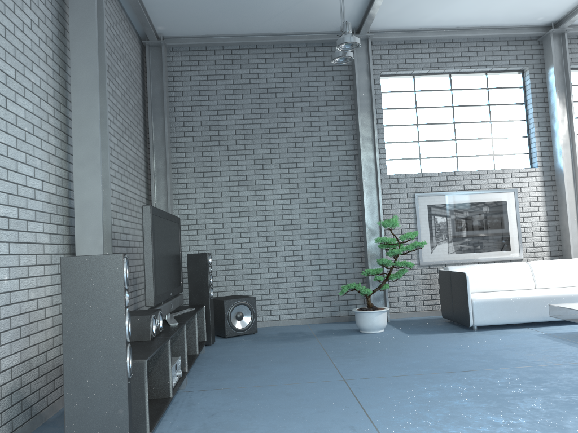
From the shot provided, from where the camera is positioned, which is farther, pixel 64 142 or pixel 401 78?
pixel 401 78

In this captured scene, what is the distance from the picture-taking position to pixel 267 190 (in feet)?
22.8

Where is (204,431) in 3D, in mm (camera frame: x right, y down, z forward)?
(-489, 1247, 2899)

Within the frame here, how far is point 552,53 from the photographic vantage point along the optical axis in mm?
7010

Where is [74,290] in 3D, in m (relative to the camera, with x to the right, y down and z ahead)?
(-0.87, 0.30, 2.02)

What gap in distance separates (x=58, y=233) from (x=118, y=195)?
65.4 inches

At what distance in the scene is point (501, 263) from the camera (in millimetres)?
6416

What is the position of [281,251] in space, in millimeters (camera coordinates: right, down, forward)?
(-97, 485, 6888)

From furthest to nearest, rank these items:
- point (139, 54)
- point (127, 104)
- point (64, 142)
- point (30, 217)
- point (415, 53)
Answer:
point (415, 53) → point (139, 54) → point (127, 104) → point (64, 142) → point (30, 217)

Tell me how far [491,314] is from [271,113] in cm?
385

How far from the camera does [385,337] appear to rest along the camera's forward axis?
550cm

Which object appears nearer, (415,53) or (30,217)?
(30,217)

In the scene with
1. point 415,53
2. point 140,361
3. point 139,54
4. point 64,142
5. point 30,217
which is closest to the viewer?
point 140,361

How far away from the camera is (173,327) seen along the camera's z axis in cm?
373

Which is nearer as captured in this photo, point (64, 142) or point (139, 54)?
point (64, 142)

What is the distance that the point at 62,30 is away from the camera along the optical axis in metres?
3.94

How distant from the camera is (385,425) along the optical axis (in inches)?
111

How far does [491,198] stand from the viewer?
7.10 metres

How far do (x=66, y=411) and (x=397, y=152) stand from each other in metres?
6.09

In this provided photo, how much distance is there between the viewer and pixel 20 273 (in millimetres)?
3030

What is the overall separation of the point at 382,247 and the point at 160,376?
3.34 metres

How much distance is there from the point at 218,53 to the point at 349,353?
14.9 feet

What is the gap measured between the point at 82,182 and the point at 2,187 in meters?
0.86
